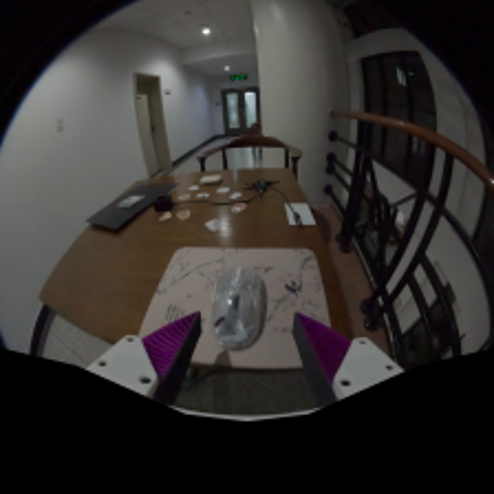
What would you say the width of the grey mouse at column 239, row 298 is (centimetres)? 6.5
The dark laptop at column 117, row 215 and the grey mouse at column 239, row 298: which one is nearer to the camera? grey mouse
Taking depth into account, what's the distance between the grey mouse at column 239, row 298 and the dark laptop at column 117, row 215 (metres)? 0.504
